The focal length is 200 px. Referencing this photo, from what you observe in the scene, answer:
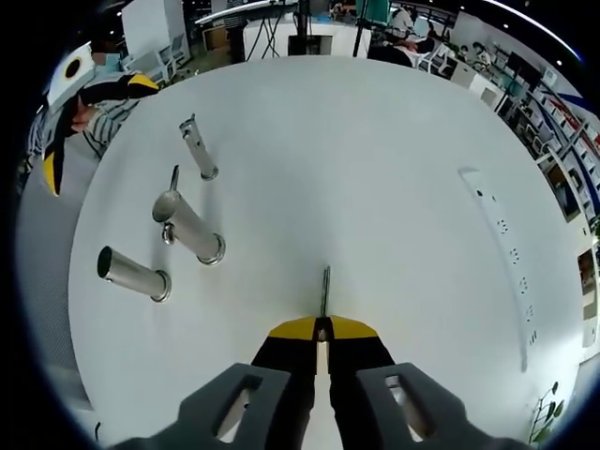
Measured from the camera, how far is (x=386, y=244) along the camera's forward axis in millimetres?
150

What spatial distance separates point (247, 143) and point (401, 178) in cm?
16.6

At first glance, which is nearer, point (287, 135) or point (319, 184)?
point (319, 184)

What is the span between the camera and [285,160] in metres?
0.182

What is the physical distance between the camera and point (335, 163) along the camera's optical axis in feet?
0.602

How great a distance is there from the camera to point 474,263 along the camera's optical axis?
0.145 m

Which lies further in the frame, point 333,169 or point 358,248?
point 333,169

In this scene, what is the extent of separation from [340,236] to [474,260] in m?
0.143

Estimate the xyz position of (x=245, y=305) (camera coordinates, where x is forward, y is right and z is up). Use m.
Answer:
(0.124, -0.046, -0.053)

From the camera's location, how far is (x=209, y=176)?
0.551ft

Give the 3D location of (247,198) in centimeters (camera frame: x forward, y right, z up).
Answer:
(16.2, -5.6, 2.6)

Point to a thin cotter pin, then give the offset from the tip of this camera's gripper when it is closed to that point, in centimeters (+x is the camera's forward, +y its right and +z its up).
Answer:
[324,286], offset (0.8, 0.5, 2.2)

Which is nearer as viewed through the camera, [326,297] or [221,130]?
[326,297]

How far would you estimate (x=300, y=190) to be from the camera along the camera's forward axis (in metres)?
0.167

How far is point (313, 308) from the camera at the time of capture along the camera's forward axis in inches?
4.97

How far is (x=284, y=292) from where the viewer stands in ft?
0.426

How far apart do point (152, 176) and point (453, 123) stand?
0.484m

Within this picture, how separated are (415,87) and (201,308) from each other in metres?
0.536
